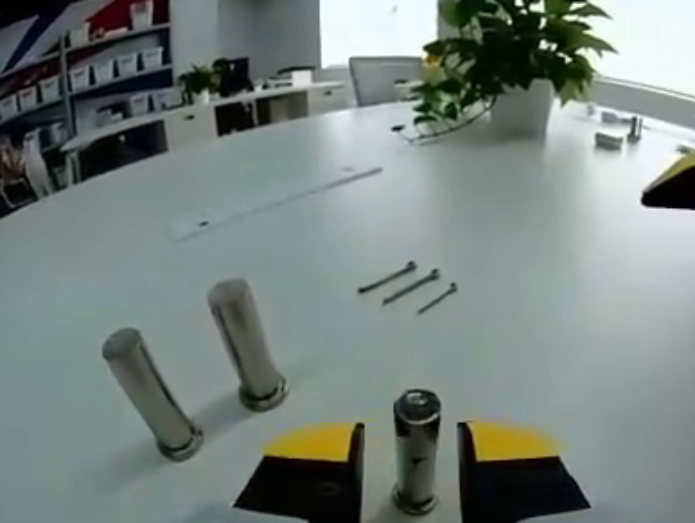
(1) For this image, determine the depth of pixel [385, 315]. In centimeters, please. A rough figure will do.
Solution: 24 cm
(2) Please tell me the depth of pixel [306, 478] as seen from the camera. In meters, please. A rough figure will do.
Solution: 0.08 m
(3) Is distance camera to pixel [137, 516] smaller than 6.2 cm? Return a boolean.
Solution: False
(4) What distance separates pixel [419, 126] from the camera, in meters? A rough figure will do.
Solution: 0.80 m
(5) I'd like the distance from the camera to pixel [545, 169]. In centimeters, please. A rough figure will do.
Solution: 50 cm
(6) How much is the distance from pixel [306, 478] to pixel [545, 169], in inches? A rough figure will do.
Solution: 22 in
